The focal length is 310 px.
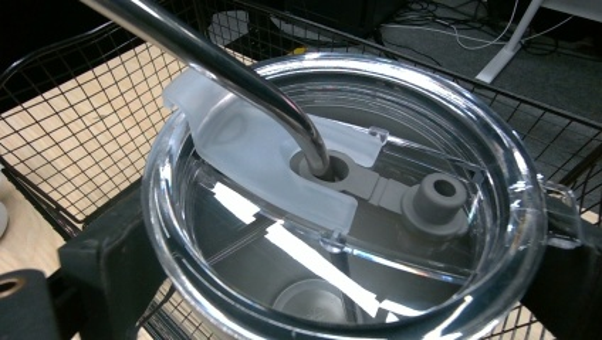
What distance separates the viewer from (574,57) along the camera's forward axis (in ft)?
5.213

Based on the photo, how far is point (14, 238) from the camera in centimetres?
29.8

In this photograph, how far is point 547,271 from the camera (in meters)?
0.067

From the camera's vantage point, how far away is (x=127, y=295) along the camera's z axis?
0.208ft

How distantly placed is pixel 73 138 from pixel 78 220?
135 millimetres

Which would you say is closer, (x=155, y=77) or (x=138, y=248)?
(x=138, y=248)

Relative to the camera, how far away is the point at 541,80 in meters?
1.472

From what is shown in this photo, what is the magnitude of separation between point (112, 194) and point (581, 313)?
0.373 m

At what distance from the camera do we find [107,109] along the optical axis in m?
0.415

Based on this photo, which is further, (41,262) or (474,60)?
(474,60)

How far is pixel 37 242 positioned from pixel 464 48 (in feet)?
6.196

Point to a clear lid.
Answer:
(341, 197)

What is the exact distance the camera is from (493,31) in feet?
5.658

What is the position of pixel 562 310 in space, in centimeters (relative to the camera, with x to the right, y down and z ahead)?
(5.5, 3.0, 6.5)

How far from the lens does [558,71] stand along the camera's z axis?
151.5 cm

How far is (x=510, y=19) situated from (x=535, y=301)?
2.060 meters

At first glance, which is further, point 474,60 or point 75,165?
point 474,60

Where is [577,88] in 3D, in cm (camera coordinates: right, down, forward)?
(129.2, -38.0, 143.1)
